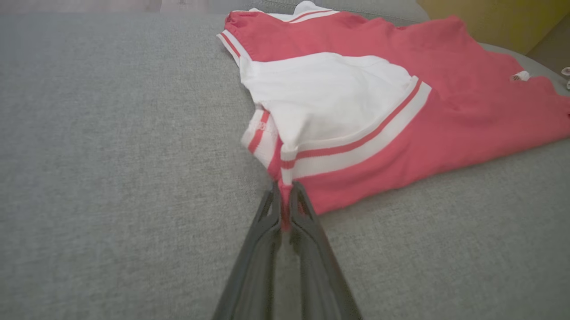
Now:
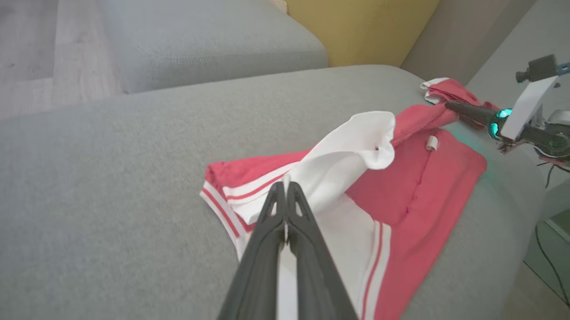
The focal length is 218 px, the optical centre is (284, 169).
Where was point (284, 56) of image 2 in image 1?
[386, 20]
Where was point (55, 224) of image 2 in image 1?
[134, 83]
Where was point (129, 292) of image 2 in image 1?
[196, 167]
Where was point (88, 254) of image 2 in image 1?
[160, 117]
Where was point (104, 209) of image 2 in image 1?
[187, 83]
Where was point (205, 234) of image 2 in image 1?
hidden
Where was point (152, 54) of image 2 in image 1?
out of view
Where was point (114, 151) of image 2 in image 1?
[207, 40]
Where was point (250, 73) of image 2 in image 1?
hidden
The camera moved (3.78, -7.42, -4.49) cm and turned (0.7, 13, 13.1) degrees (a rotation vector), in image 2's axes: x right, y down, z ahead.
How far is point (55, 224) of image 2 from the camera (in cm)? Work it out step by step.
Same point in image 1: (134, 83)
Lens distortion: too large to triangulate
Depth by eye ≈ 16.6 cm
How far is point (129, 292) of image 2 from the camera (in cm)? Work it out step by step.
Same point in image 1: (196, 167)
Lens distortion: small
With the camera's turn undone = (196, 167) rotated by (-0.7, -13, -13.1) degrees = (134, 198)
Parallax in y = 198 - 292 = -94 px
Pixels from centre = 198 - 169 = 29 px
Depth = (focal length * move down - pixels from centre * move ahead) / parallax = (218 * (-7.42) - 29 * (-4.49)) / (-94) = (-1617.56 - (-130.21)) / (-94) = -1487.35 / (-94) = 15.8 cm
